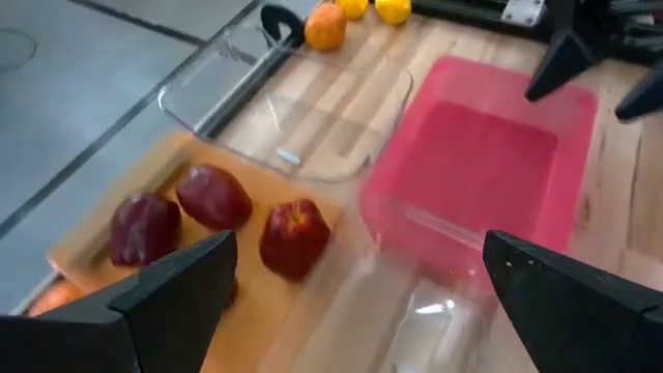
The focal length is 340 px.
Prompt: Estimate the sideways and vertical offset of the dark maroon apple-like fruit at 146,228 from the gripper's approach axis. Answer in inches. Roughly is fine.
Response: left by 8 inches, then down by 4 inches

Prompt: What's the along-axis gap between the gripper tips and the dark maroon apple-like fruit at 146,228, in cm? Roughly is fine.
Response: 21 centimetres

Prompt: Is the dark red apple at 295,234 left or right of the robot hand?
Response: left

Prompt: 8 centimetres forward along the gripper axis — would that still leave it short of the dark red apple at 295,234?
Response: yes

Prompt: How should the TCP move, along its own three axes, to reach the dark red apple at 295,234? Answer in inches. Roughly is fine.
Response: left by 2 inches, then down by 3 inches, then forward by 7 inches

